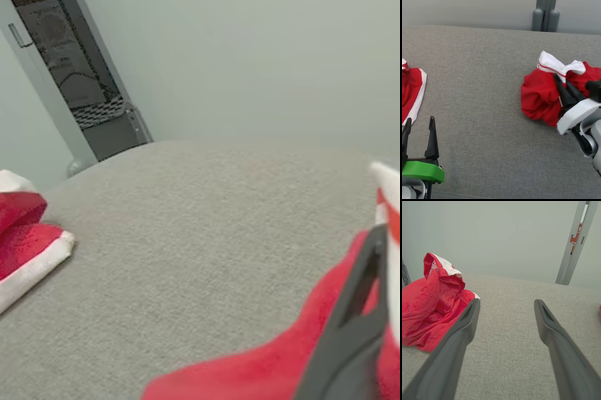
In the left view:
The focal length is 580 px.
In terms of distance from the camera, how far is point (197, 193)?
0.494 metres

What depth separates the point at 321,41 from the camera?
0.783m

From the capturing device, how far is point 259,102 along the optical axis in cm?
95.3

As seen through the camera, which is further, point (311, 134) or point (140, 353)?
point (311, 134)

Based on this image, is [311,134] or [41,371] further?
[311,134]

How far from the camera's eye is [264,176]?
0.481 meters

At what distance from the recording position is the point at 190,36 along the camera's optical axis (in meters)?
0.992

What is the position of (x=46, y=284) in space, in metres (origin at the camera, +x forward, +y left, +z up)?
(0.450, 0.099, -0.058)

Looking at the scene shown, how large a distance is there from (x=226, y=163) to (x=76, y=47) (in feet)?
5.181

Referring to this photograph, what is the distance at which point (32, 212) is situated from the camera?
504 mm

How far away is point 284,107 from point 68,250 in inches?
20.82

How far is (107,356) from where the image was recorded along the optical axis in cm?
35.2

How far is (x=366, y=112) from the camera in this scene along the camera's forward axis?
31.18 inches

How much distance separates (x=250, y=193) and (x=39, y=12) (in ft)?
5.351

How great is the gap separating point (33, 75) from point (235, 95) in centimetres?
29.2

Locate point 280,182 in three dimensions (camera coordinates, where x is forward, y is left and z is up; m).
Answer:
(0.458, -0.062, 0.013)

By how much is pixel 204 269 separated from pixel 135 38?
2.629 feet

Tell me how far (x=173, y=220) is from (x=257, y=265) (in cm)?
11.1

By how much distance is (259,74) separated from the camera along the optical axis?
0.917 metres

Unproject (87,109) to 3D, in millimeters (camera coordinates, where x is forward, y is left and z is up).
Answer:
(2049, 336, 288)
